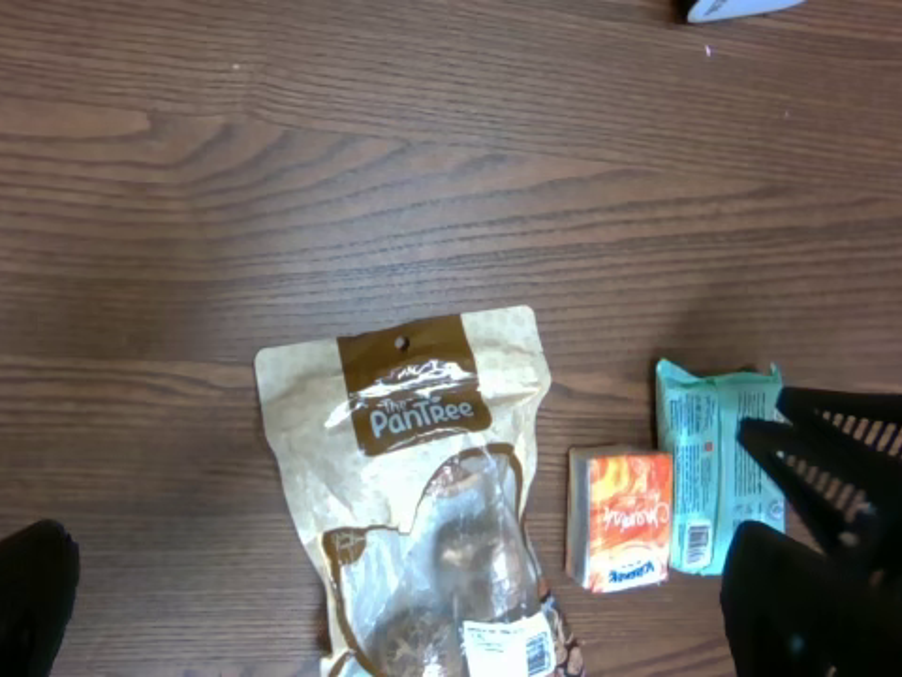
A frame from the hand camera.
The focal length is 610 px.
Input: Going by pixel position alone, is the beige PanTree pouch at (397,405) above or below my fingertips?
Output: above
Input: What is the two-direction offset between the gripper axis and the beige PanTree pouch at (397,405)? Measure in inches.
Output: 0.2 in right; 3.6 in down
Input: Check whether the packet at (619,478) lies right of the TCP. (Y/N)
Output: Y
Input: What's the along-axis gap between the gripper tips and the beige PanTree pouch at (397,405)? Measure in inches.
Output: roughly 7.5 in
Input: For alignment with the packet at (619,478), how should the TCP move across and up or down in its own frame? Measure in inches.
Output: 4.9 in right; 5.6 in down
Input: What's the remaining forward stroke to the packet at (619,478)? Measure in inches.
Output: roughly 7.6 in
